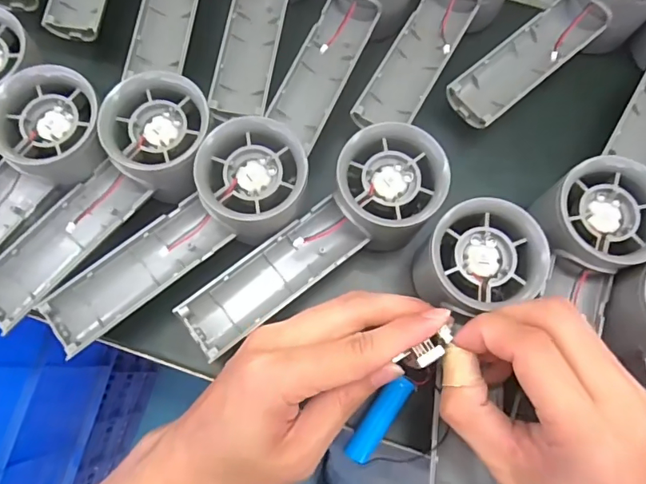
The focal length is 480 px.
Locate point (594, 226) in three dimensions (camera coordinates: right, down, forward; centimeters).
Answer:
(14.2, -0.8, 25.2)

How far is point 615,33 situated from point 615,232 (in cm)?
14.5

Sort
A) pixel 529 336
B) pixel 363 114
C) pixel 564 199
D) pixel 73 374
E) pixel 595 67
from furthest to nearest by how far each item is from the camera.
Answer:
pixel 73 374
pixel 595 67
pixel 363 114
pixel 564 199
pixel 529 336

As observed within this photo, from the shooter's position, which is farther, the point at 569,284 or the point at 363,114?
the point at 363,114

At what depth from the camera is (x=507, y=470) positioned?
0.203m

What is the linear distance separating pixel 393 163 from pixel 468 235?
2.17 inches

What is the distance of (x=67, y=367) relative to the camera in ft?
1.898

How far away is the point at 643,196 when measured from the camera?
252 millimetres

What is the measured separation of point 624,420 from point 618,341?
9.6cm

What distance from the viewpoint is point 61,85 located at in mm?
263

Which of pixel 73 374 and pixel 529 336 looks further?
pixel 73 374

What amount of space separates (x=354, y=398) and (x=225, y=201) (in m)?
0.118

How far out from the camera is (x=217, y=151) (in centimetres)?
25.4

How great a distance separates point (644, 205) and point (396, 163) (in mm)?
130

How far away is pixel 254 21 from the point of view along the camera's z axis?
309mm

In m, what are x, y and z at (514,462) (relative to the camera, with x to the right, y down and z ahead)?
(0.080, 0.092, 0.202)

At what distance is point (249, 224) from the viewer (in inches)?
10.39

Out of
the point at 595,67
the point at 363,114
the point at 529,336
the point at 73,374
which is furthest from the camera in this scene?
the point at 73,374

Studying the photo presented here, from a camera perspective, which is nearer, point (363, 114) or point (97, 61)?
point (363, 114)

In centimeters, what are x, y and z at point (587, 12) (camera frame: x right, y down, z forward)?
(16.4, -14.2, 29.9)

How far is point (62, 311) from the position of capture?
258mm

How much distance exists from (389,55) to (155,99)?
141mm

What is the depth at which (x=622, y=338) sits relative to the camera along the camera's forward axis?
0.852ft
